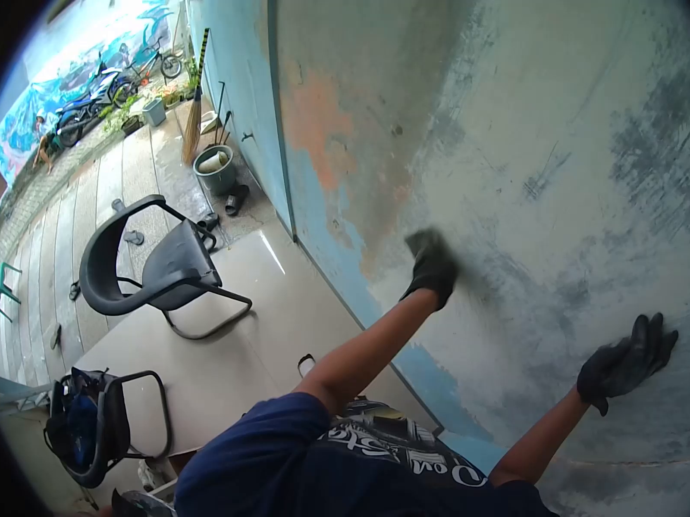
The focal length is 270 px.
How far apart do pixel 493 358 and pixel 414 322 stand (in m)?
0.300

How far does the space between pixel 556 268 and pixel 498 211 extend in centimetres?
12.4

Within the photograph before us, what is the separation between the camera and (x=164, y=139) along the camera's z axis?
2204 mm

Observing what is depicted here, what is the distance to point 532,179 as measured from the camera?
0.867 ft

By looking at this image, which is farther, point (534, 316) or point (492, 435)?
point (492, 435)

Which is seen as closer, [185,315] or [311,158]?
[311,158]

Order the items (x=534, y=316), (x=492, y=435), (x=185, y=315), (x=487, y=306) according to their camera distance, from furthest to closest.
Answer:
(x=185, y=315)
(x=492, y=435)
(x=487, y=306)
(x=534, y=316)

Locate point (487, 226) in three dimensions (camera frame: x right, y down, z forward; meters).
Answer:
(0.226, -0.052, 0.379)

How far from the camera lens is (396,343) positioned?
1.327ft

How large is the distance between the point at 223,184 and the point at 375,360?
74.69 inches

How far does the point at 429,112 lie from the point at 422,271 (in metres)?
0.267

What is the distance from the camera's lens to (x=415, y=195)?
0.498 m

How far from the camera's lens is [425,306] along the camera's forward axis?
1.306 ft

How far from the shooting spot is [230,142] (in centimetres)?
205.9

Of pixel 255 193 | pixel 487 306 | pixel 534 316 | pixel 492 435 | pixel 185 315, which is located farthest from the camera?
pixel 255 193

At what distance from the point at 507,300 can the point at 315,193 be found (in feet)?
2.611

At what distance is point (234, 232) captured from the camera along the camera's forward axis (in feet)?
5.622

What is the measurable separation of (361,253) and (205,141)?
2175mm

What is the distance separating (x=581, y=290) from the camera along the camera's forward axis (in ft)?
0.837

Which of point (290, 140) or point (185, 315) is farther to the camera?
point (185, 315)

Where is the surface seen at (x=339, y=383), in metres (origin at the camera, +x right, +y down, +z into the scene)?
(-0.011, 0.184, 0.362)

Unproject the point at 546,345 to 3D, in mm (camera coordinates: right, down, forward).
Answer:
(358, 158, 355)

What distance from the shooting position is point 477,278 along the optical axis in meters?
0.459
